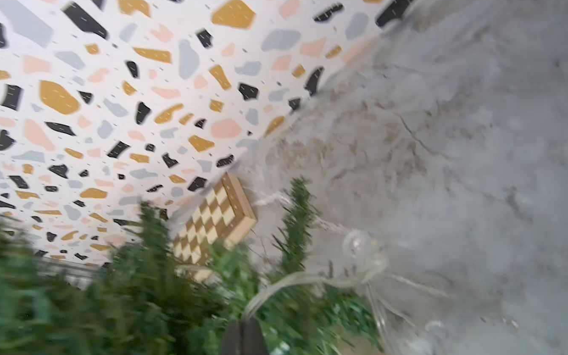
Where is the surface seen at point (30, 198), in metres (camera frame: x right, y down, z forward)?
(-0.586, 0.045, 0.579)

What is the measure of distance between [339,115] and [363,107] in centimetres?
4.0

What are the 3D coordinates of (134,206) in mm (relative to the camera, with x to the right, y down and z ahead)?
(-385, 70, 681)

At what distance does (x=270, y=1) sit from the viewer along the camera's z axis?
40.8 cm

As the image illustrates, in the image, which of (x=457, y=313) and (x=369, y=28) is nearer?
(x=457, y=313)

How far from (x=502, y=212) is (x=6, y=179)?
818mm

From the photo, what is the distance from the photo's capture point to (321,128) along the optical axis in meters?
0.47

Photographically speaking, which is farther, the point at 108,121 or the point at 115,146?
the point at 115,146

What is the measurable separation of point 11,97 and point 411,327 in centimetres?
63.9

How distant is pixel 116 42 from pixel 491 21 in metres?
0.49

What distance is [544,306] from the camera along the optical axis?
0.26m

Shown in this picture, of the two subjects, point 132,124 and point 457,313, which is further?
point 132,124

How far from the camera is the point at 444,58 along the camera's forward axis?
15.04 inches

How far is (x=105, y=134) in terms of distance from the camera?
0.51 metres

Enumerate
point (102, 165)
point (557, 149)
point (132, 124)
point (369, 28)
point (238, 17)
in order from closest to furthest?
point (557, 149), point (238, 17), point (369, 28), point (132, 124), point (102, 165)

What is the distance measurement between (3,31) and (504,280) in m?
0.65

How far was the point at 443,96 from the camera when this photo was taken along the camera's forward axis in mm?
366

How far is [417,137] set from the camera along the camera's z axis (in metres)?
0.37

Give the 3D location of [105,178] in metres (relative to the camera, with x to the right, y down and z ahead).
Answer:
(-0.404, 0.003, 0.590)

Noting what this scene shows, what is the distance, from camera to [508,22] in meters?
0.35

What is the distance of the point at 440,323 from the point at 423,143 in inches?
7.05

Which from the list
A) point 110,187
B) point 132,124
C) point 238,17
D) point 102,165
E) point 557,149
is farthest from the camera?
point 110,187

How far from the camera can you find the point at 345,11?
44.4cm
